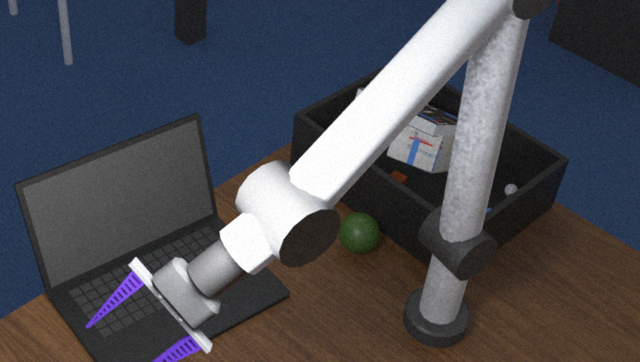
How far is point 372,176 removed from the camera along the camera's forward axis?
1585 millimetres

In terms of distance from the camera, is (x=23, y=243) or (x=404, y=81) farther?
(x=23, y=243)

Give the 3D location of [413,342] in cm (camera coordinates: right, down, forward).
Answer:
(14.8, 25.6, 145.9)

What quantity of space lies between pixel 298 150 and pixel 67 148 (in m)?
1.38

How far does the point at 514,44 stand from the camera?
42.35 inches

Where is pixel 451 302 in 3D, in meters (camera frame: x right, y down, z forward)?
(0.202, 0.186, 1.412)

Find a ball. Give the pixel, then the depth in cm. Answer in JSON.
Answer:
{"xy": [358, 232], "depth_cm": 154.4}

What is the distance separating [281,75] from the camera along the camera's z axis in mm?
3261

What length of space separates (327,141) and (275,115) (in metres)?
2.12

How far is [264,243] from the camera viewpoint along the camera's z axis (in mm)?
972

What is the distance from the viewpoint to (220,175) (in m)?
2.84

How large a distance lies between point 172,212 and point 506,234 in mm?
580

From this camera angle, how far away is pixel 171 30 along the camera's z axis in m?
3.40

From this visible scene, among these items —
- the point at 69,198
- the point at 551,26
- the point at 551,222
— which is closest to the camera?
the point at 69,198

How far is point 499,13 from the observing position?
1.01m

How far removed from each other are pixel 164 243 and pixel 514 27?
746mm

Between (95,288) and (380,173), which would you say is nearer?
(95,288)

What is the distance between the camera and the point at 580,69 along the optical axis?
3.47 meters
